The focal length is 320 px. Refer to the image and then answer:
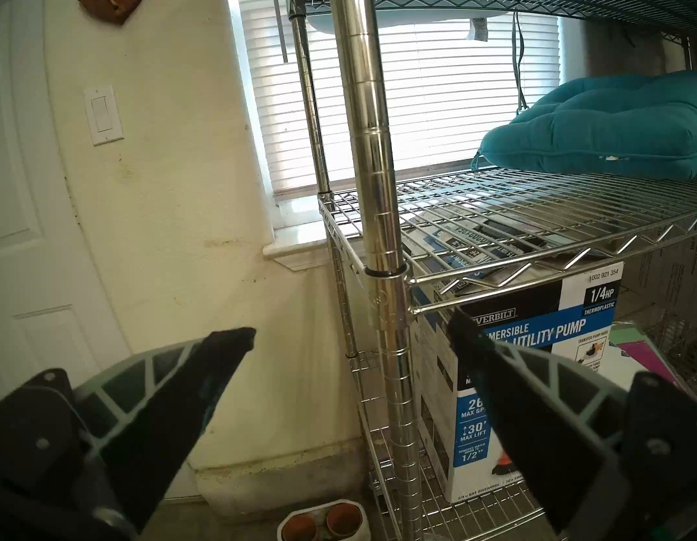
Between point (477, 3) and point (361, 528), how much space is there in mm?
1289

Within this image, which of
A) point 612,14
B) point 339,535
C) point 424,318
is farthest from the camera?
point 339,535

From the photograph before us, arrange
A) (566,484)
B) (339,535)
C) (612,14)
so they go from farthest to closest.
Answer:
(339,535)
(612,14)
(566,484)

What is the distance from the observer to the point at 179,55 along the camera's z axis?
0.534 meters

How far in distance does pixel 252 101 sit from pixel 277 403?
0.746m

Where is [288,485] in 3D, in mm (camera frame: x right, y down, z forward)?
(-179, 642, 904)

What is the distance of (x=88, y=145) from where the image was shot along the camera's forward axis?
0.558 meters

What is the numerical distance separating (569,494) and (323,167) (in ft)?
1.914

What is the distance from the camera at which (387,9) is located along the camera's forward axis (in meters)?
0.527

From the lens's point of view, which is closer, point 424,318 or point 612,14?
point 424,318

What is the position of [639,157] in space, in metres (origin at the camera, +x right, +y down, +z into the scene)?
(0.431, -0.161, 0.386)

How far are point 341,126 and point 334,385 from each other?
25.88 inches

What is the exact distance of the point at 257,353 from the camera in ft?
2.558

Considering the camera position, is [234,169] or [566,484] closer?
[566,484]

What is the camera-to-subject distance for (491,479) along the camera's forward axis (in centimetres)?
39.2

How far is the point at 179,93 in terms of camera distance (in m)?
0.559

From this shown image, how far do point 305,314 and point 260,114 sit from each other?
472mm

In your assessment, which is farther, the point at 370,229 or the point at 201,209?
the point at 201,209

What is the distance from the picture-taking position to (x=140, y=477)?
2.52 inches

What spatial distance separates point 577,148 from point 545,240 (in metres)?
0.337

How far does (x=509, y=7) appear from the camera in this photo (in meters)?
0.550

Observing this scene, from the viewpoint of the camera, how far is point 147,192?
0.613 metres

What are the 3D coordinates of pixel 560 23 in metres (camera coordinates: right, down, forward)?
(0.583, -0.669, 0.691)
